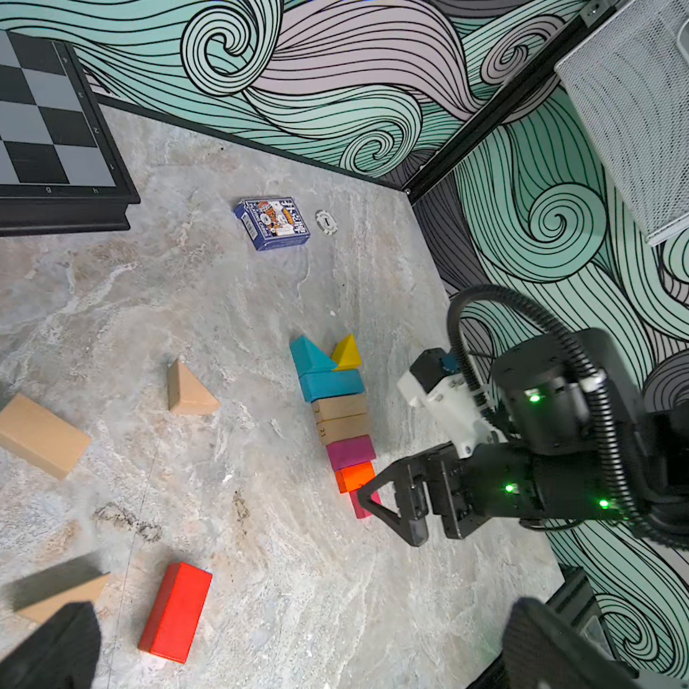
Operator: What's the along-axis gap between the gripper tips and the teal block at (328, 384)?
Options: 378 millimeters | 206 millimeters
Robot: 378 millimeters
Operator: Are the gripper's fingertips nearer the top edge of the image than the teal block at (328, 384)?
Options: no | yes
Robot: no
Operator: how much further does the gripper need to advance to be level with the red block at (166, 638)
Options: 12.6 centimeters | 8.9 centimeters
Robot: 12.6 centimeters
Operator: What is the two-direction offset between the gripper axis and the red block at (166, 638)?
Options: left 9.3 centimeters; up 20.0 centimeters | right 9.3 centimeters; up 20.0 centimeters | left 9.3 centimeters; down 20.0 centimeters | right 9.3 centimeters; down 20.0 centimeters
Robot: left 9.3 centimeters; down 20.0 centimeters
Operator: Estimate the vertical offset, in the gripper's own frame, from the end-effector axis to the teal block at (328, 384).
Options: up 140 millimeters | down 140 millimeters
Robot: down 140 millimeters
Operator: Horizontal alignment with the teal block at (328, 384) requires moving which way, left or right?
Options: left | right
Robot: right
